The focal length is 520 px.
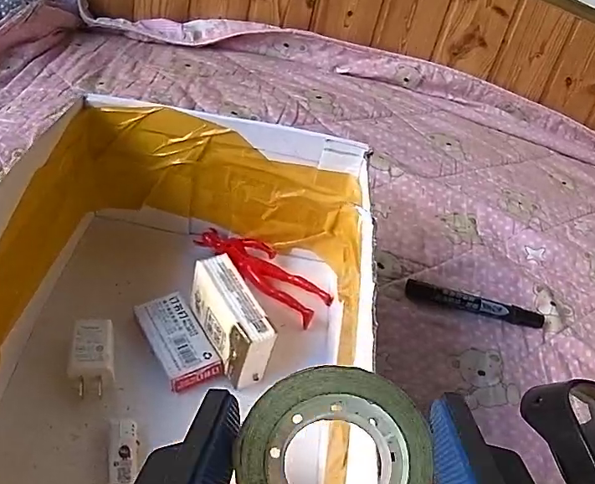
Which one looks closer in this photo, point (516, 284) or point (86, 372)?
point (86, 372)

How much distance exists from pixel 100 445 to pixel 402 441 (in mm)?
241

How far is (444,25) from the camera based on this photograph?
66.5 cm

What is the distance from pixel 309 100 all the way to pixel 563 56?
39.0cm

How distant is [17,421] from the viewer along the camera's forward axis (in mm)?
281

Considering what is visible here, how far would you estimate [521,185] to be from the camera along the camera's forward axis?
2.009 feet

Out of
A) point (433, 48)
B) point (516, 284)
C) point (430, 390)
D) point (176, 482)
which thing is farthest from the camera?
point (433, 48)

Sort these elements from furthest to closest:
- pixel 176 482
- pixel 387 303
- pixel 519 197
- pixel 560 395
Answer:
1. pixel 519 197
2. pixel 387 303
3. pixel 560 395
4. pixel 176 482

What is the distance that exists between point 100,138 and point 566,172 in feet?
2.038

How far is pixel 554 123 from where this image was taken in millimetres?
715

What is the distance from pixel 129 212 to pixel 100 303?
0.090m

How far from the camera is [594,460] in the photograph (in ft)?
0.465

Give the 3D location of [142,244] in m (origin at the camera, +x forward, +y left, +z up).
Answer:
(0.415, 0.129, -0.001)

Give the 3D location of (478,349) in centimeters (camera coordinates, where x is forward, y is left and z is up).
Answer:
(40.0, -14.9, -8.8)

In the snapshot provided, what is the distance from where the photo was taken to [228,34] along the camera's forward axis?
2.242 feet

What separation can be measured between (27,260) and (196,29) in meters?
0.492

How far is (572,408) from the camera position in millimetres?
151

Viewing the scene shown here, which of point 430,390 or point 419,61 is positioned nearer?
point 430,390

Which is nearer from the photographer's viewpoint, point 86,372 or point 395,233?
point 86,372

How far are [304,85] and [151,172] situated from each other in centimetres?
33.9

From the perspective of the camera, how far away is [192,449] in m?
0.094

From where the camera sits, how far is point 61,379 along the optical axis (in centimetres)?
31.2

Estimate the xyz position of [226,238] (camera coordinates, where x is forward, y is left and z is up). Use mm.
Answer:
(431, 60, 3)
